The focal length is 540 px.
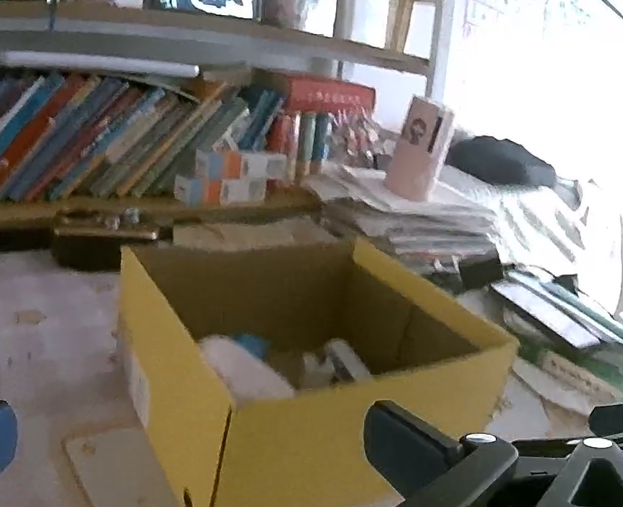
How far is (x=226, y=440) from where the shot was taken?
25.8cm

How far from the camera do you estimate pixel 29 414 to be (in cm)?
36.6

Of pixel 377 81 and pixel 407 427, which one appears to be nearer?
pixel 407 427

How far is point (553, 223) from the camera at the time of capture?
63.25 inches

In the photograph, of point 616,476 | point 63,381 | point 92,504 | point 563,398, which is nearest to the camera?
point 616,476

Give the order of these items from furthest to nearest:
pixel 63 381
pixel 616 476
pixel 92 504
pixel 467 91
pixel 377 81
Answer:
1. pixel 467 91
2. pixel 377 81
3. pixel 63 381
4. pixel 92 504
5. pixel 616 476

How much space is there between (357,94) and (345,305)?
0.615 meters

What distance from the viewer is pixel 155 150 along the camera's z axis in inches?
31.88

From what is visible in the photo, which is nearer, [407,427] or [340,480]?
[407,427]

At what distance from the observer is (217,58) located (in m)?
0.933

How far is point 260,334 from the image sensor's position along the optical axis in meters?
0.518

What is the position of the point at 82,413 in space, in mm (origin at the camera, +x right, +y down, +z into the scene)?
(-177, 127, 386)

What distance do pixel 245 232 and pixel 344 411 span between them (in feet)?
1.844

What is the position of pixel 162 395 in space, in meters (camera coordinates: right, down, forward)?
(-0.097, 0.095, 0.341)

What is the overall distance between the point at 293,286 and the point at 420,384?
8.49 inches

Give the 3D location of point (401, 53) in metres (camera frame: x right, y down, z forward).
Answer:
(0.179, -0.364, 0.948)

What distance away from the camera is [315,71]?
1.171 m

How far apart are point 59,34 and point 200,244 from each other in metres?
0.405

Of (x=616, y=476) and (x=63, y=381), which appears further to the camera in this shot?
(x=63, y=381)

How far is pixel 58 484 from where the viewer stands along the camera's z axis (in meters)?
0.310

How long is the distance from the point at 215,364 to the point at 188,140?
0.562m

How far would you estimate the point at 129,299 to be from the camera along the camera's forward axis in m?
0.402

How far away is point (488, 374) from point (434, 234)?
510 millimetres
